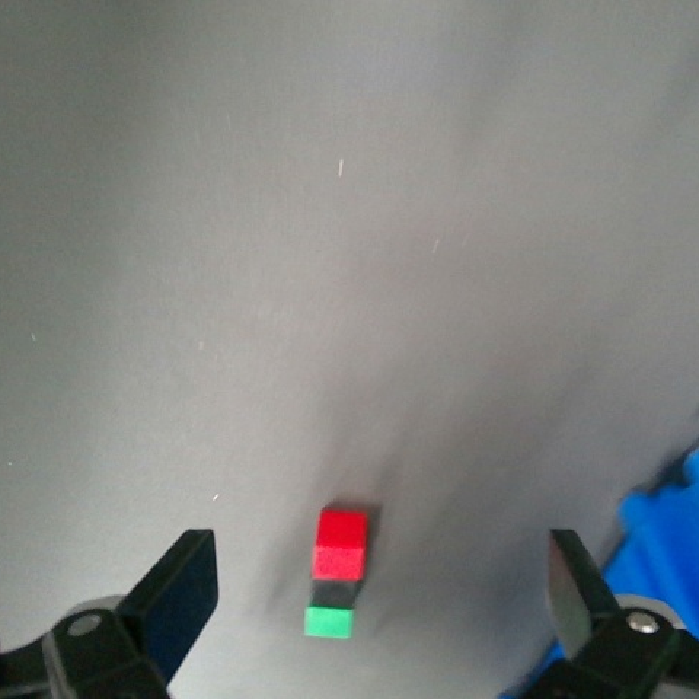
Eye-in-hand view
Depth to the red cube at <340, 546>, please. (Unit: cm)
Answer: The red cube at <340, 546> sits about 41.3cm away.
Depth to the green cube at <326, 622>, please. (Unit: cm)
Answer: The green cube at <326, 622> sits about 46.3cm away.
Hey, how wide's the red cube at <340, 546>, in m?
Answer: Around 0.037m, I'd say.
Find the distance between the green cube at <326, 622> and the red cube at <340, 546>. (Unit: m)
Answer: It comes to 0.096m.
